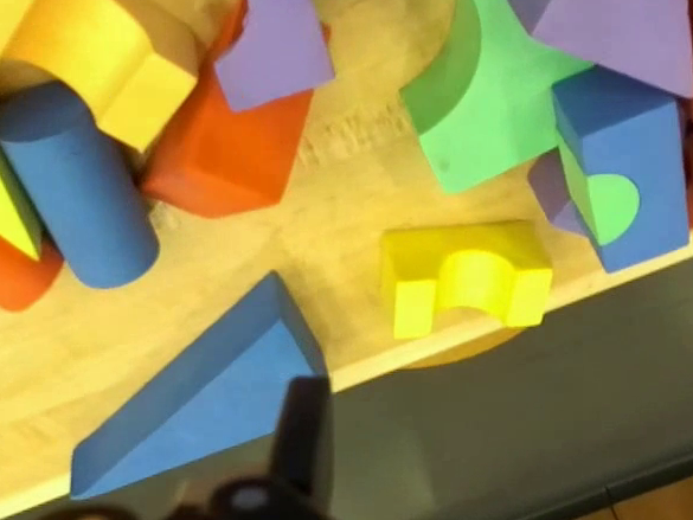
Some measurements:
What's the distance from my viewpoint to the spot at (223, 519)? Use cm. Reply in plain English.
I'd estimate 10.9 cm.
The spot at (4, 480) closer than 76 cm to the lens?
Yes.
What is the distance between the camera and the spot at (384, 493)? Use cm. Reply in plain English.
I'd say 218.0 cm.
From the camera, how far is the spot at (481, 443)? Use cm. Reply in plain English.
That's 211.2 cm.
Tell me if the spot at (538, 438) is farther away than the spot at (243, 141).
Yes.
